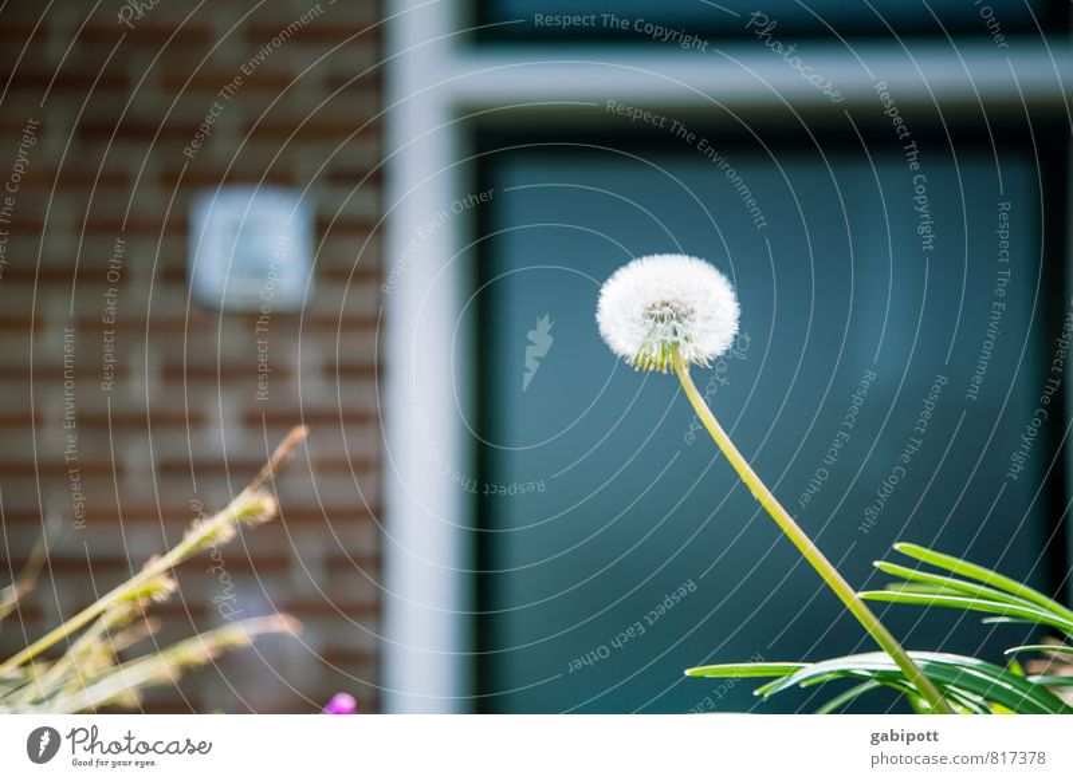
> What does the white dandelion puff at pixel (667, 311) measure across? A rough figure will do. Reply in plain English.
I'd estimate 5 centimetres.
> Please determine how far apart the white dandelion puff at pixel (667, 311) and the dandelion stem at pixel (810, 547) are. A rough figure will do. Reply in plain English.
9 centimetres or so.
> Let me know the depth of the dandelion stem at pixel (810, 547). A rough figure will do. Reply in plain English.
It's about 39 centimetres away.
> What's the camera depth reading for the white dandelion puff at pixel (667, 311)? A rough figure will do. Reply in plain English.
Approximately 42 centimetres.
